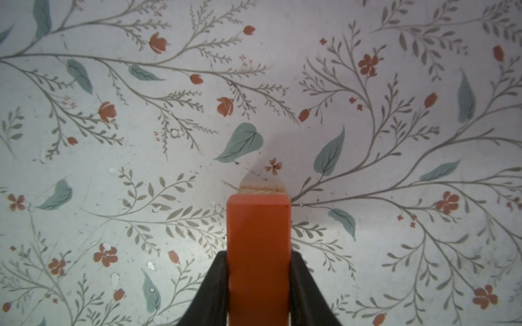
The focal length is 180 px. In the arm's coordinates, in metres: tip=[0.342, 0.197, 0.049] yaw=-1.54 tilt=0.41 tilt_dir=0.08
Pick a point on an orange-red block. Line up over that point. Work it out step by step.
Orange-red block: pixel (258, 225)
Where the gripper would land: (257, 262)
Offset right in the image ~ 0.002 m
Offset up in the image ~ 0.023 m
Image right, in the arm's axes = (cos(yaw), sin(yaw)) = (cos(-1.54), sin(-1.54)) = (0.031, -1.000)
Image up, in the arm's axes = (-sin(yaw), cos(yaw)) = (1.000, 0.031)
Move = offset right * image right + offset up * image up = 0.002 * (0.031, -1.000) + 0.023 * (1.000, 0.031) = (0.023, -0.001) m
Target = tip + move = (0.342, 0.197) + (0.023, -0.001) = (0.365, 0.196) m
Length of the move = sqrt(0.023**2 + (-0.001)**2) = 0.023 m
Lined up already (within 0.02 m)? 0.023 >= 0.02, so no
